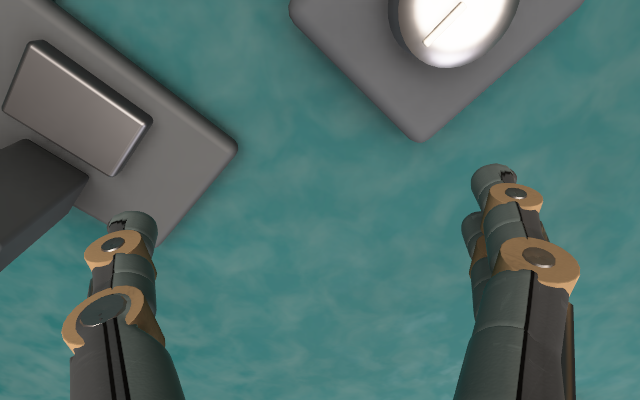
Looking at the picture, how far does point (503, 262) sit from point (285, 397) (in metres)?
0.494

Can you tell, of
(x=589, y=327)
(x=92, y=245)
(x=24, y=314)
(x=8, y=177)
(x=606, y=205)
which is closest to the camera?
(x=92, y=245)

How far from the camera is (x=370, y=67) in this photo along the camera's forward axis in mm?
202

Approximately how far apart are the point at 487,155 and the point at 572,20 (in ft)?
0.342

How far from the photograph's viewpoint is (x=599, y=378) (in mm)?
454

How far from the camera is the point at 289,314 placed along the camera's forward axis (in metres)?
0.376

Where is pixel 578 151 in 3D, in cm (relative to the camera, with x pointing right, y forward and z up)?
(21.7, 27.2, 4.1)

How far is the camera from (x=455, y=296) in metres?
0.363

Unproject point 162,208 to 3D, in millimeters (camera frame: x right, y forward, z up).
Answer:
(-134, 276, -7)

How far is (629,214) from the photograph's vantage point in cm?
30.6

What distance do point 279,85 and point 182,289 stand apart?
245 millimetres

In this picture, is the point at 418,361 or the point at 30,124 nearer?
the point at 30,124

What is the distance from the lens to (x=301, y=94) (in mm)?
245

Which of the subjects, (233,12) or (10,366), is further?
(10,366)

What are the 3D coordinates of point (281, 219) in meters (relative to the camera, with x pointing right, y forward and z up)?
(-0.036, 0.305, -0.018)

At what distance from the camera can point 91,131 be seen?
0.227 metres

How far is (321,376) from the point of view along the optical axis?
44.3 centimetres

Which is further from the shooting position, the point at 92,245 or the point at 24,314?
the point at 24,314

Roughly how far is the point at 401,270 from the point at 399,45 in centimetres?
22.5

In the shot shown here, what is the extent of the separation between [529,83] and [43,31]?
0.334 m

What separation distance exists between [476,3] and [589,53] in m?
0.140

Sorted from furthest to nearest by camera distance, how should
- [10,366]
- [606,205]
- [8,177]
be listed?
[10,366]
[606,205]
[8,177]

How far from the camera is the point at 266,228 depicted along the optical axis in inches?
12.21
